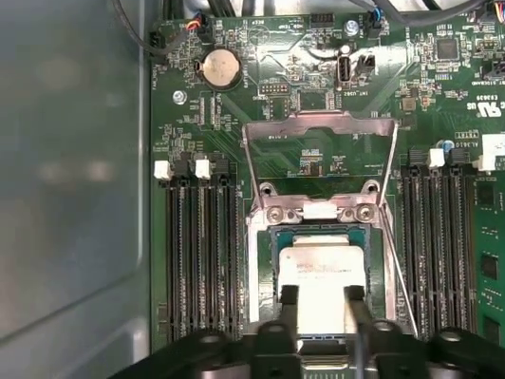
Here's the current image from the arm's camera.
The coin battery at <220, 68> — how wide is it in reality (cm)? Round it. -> 2
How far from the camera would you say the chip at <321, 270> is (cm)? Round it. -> 19
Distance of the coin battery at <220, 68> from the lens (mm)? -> 199
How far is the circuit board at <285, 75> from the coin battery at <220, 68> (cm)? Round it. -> 3
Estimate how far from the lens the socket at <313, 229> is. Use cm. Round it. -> 19
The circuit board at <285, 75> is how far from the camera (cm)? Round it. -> 20
